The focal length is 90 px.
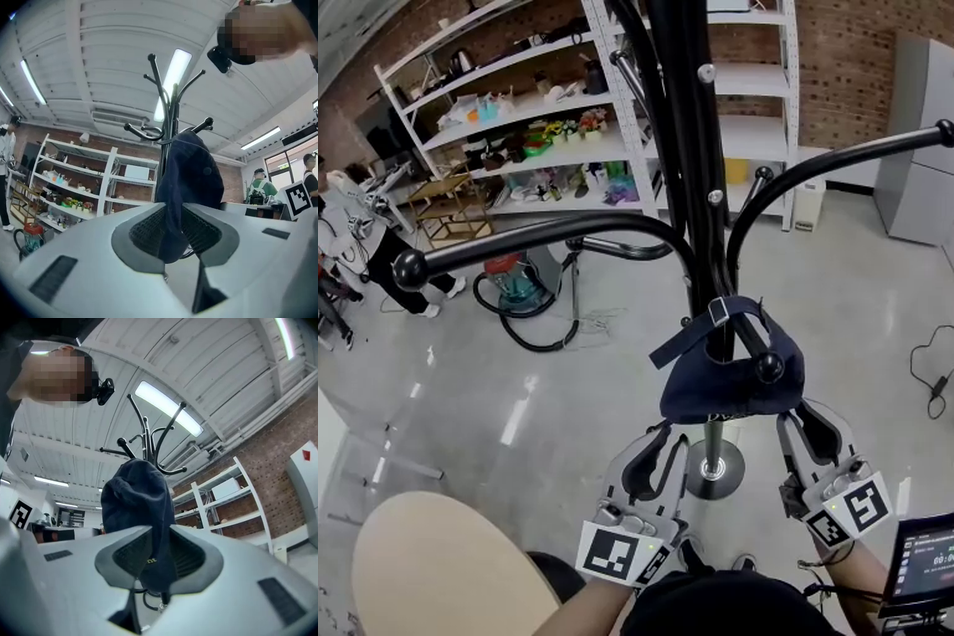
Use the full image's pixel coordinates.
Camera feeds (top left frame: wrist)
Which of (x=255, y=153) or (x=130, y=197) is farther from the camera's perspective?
(x=255, y=153)

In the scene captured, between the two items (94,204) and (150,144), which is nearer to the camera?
(94,204)

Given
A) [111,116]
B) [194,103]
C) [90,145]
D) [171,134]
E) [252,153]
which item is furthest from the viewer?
[252,153]

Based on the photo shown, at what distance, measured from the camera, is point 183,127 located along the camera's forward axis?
236.3 cm

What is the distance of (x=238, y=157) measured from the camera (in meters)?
3.43

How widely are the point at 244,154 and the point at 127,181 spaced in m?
4.55

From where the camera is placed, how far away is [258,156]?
100.92 inches

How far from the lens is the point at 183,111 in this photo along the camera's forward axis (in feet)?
6.16

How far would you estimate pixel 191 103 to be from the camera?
1621 mm

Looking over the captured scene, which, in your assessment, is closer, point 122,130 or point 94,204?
point 94,204

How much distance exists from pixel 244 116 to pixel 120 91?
108.46 inches

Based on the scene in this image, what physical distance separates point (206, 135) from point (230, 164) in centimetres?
196.0

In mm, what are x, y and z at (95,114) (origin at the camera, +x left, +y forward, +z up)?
(1512, 1919, 1023)

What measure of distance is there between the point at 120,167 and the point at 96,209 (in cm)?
113.7

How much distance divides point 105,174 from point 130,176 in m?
0.45

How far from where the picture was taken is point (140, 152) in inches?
105.77

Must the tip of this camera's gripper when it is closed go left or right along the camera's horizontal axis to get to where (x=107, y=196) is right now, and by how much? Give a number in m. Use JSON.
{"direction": "left", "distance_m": 1.047}

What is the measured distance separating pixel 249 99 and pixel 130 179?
2.81 metres

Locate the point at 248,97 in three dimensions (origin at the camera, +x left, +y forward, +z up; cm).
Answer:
(-163.9, 110.1, 118.4)

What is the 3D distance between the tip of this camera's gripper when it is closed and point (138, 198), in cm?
238.8

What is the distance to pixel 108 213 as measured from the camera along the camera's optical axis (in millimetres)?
1882

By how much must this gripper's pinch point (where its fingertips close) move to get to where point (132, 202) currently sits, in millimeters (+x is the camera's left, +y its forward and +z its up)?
(522, 1535, -744)

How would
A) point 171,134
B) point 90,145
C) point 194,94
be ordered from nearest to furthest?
point 171,134 → point 194,94 → point 90,145

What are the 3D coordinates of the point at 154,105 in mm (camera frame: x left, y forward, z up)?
(124, 1836, 1128)

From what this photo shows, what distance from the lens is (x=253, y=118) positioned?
57.87 inches

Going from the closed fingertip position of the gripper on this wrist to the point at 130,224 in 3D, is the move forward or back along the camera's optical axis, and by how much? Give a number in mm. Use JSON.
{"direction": "back", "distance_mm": 34}

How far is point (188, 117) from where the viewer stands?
200.8cm
